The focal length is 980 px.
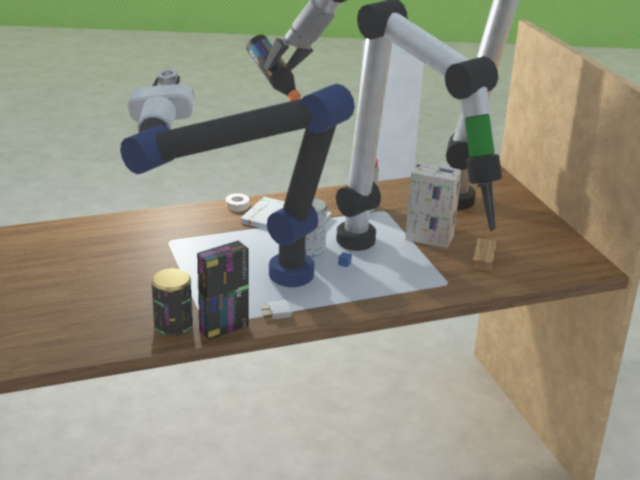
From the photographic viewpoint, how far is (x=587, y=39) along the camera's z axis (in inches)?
214.21

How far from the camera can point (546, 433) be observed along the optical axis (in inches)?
99.75

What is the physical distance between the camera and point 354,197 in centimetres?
209.3

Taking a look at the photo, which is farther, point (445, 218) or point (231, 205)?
point (231, 205)

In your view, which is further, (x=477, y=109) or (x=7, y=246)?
(x=7, y=246)

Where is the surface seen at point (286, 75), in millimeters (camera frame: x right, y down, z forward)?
(-78, -381, 2272)

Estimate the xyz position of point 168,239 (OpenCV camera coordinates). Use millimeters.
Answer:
(-336, -1, 2176)

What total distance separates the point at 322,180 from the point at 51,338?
2.140 m

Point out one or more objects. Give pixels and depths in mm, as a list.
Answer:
- bottle [277, 72]: 2273 mm
- box [223, 289]: 1813 mm

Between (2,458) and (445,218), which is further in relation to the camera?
(2,458)

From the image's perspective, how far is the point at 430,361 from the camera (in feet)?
9.347

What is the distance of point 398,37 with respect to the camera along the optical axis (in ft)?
6.136

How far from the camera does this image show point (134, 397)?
266.1 centimetres

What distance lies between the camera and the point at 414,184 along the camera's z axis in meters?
2.136

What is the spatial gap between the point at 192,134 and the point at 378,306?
506 mm

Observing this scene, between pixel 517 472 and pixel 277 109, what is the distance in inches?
46.97

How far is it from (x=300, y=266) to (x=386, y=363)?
0.897 metres

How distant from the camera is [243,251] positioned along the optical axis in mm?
1802
